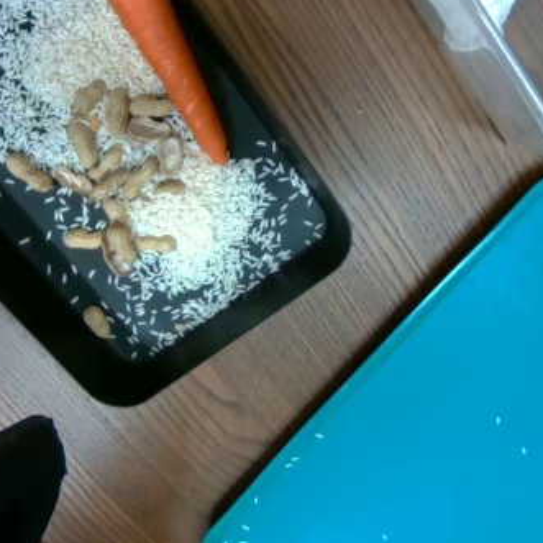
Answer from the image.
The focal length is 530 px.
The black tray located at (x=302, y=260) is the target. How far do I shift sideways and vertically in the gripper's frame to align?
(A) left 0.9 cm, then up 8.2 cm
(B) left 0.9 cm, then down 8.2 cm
B
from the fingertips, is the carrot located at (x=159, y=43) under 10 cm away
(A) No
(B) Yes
A
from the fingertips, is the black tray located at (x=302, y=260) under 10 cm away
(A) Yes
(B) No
B
